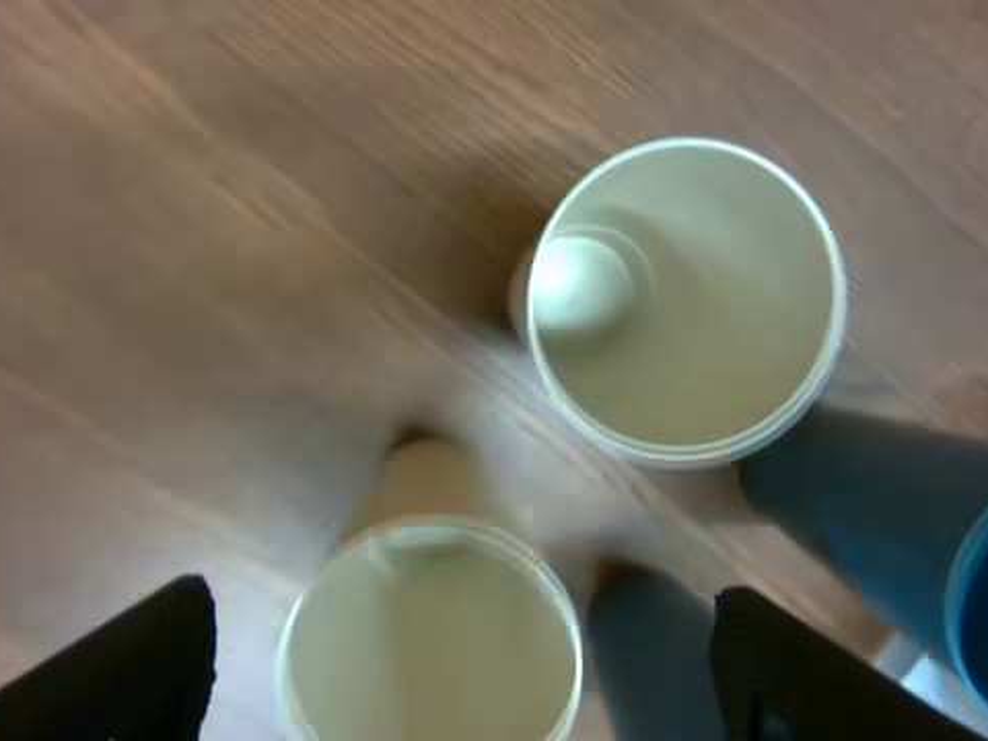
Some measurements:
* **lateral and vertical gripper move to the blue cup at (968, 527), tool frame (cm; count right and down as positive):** (16, 6)
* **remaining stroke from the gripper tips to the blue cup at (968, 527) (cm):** 10
